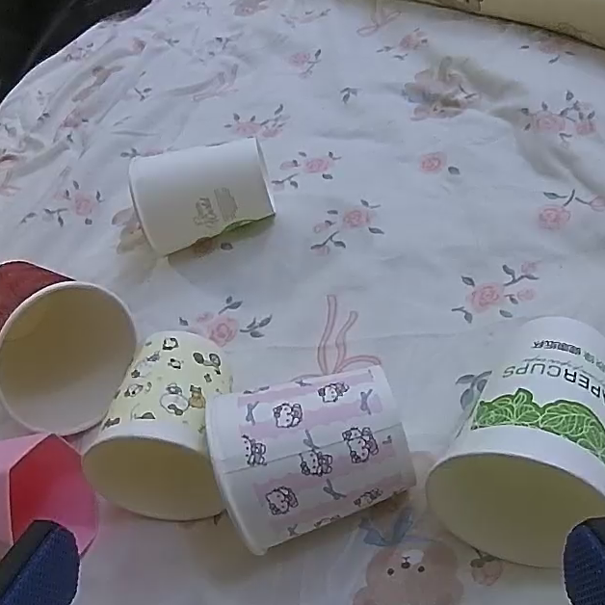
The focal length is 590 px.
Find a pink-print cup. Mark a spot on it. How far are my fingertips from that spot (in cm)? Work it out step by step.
Where the fingertips would meet: at (325, 519), depth ≈ 12.9 cm
Pink-print cup: at (314, 452), depth ≈ 21.5 cm
Forward = object depth − fingertip depth = 21.5 − 12.9 = 8.6 cm
Right of the fingertips ≈ -0.3 cm
Down from the fingertips ≈ -0.1 cm
Total distance = √(forward² + right² + down²) = √(8.6² + (-0.3)² + (-0.1)²) = 8.6 cm
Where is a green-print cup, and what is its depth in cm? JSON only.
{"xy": [528, 469], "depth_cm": 17.8}
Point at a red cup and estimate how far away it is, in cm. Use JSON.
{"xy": [4, 286], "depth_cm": 32.1}
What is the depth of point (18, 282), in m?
0.317
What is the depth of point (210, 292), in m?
0.357
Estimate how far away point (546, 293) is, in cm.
29.2
